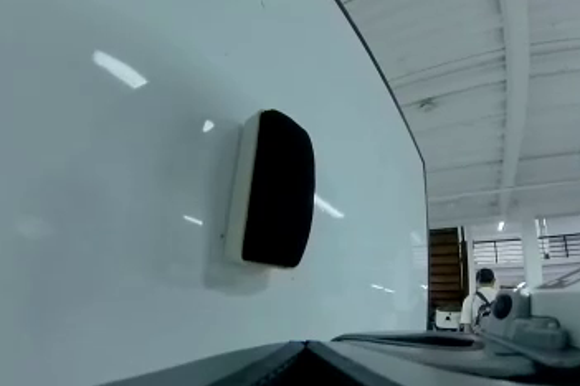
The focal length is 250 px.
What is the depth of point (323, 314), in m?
0.253
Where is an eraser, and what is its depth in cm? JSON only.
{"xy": [270, 188], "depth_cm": 16.8}
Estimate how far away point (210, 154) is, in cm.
16.4
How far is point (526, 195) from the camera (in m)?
2.805
